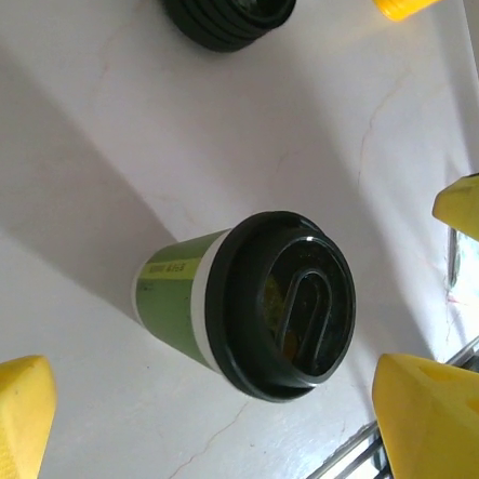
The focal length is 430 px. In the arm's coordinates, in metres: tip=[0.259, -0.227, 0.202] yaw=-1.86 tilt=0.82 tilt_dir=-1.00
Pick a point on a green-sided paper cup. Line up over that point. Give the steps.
Green-sided paper cup: at (252, 300)
Spot straight below the gripper: (29, 318)
Error right in the image ≈ 0.062 m
Error up in the image ≈ 0.013 m
Image right, in the arm's axes = (cos(yaw), sin(yaw)) = (cos(-1.86), sin(-1.86)) = (-0.285, -0.958)
Image up, in the arm's axes = (-sin(yaw), cos(yaw)) = (0.958, -0.285)
Move = error right × image right + error up × image up = 0.062 × (-0.285, -0.958) + 0.013 × (0.958, -0.285) = (-0.005, -0.063) m
Target = tip + move = (0.259, -0.227) + (-0.005, -0.063) = (0.254, -0.290) m
Length of the move = √((-0.005)² + (-0.063)²) = 0.063 m
Lined up before moving (within 0.02 m)? 0.063 ≥ 0.02, so no
